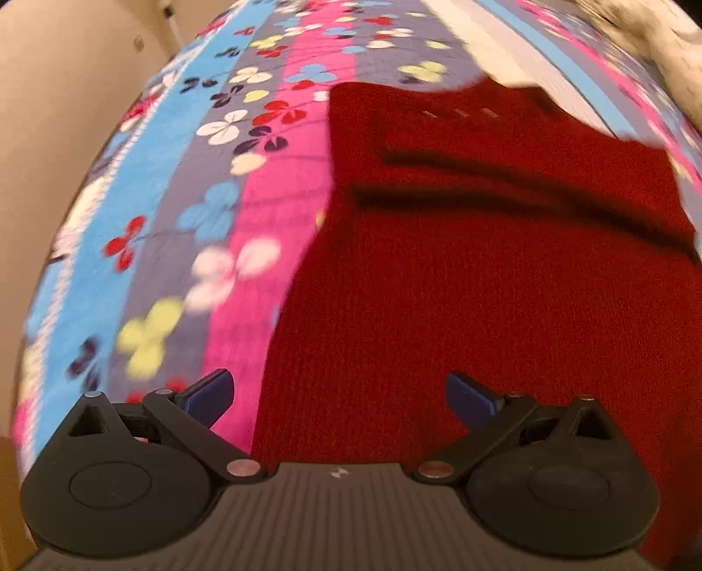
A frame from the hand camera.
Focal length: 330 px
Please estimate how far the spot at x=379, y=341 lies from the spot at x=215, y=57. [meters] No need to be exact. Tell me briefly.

Approximately 0.62 meters.

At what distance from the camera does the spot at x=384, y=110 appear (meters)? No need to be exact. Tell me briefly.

Around 0.29 meters.

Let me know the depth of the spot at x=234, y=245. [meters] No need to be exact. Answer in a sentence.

The camera is 0.28 meters from the spot at x=234, y=245.

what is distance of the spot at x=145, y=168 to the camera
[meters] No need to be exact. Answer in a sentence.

That's 0.34 meters.

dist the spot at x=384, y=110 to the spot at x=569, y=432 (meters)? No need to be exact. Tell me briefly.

Around 0.32 meters, point to point.

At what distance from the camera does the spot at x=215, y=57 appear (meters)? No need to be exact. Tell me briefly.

Roughly 0.48 meters.

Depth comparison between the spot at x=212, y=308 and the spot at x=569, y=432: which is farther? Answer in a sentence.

That would be the spot at x=212, y=308.

